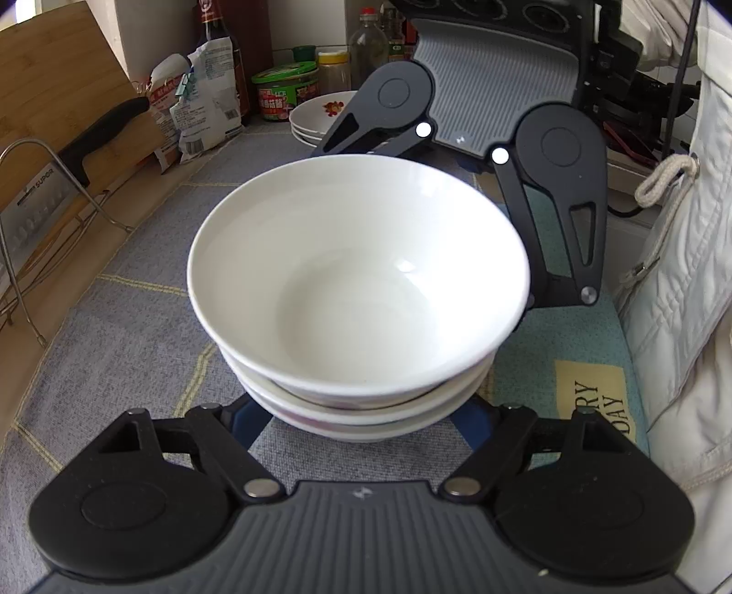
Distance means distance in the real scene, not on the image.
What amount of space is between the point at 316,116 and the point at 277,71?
0.16 meters

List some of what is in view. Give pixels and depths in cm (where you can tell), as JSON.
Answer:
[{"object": "wire rack", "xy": [92, 201]}, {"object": "grey checked cloth", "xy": [137, 329], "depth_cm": 19.6}, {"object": "wooden cutting board", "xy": [55, 92]}]

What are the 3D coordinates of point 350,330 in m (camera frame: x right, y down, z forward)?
(-0.005, 0.009, 0.134)

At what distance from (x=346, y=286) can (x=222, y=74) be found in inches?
16.35

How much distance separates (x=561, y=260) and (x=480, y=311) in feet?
0.55

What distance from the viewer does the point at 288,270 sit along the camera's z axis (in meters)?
0.14

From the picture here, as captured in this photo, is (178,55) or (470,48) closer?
(470,48)

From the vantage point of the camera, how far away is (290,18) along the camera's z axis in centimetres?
42.9

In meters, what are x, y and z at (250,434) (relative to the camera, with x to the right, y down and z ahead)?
(-0.040, 0.046, 0.112)

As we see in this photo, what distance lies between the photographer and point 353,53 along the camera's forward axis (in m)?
0.45

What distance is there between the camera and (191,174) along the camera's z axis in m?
0.35

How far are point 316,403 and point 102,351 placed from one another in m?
0.20

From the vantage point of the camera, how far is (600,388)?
0.16m

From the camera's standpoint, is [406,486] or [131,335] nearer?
[406,486]

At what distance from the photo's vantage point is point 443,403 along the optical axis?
9.4cm

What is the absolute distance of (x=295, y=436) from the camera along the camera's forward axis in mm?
152

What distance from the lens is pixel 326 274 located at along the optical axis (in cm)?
14.9

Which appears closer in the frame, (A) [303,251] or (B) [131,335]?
(A) [303,251]
